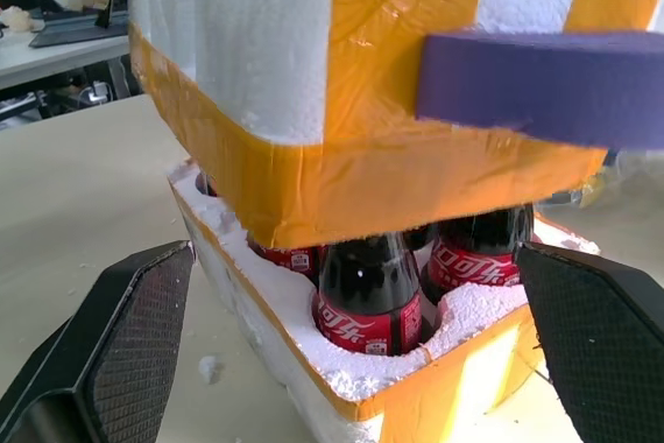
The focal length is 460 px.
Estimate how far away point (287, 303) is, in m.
0.238
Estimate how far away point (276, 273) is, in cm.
25.6
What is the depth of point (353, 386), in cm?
19.4
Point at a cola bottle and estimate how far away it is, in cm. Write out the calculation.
Pixel: (367, 300)
Edge pixels: (317, 294), (418, 294)
Apparent span = 418 − 317 = 101 px
Actual span ≈ 4.5 cm
Depth = focal length × actual span / apparent span = 460 × 4.5 / 101 = 20.5 cm
